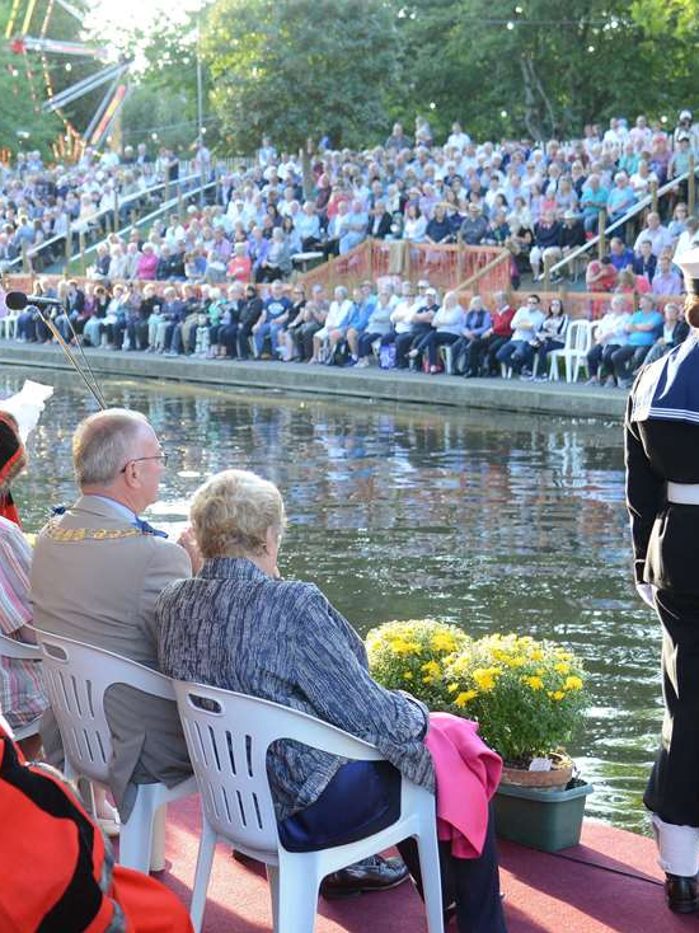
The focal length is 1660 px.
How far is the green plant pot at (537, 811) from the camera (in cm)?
480.1
